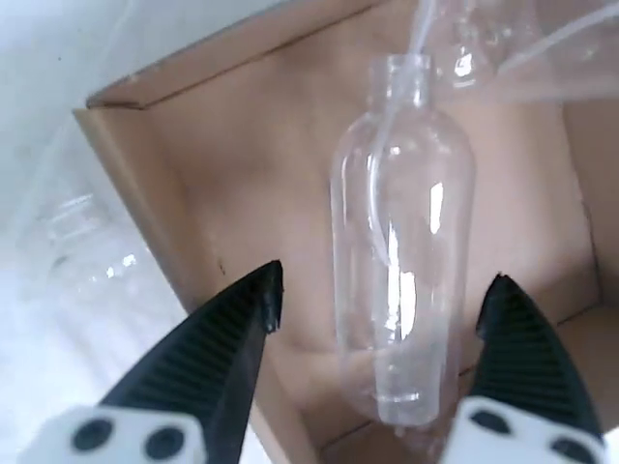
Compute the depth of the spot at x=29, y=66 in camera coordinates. Approx. 0.137 m
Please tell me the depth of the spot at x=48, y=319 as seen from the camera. Approx. 0.153 m
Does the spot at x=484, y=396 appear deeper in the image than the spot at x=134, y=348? No
